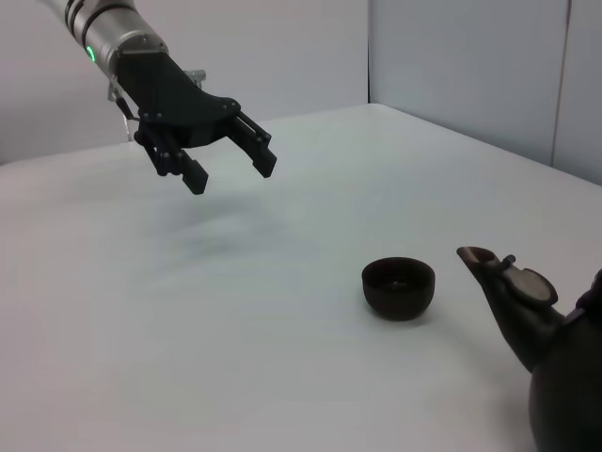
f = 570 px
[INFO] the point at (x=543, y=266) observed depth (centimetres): 46
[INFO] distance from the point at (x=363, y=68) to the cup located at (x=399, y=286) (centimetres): 61
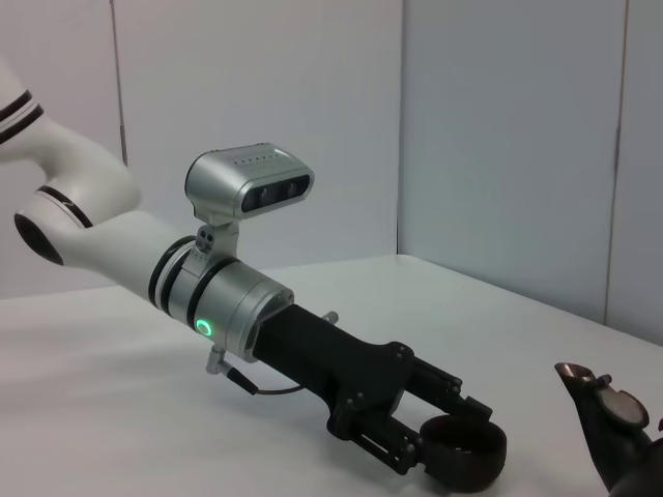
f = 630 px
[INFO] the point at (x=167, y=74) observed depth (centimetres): 78
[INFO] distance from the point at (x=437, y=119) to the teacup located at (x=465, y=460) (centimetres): 60
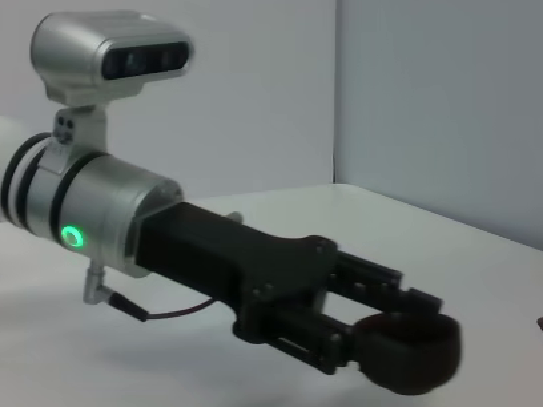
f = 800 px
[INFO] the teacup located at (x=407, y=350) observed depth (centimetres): 34
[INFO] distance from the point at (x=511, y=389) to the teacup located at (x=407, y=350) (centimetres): 15
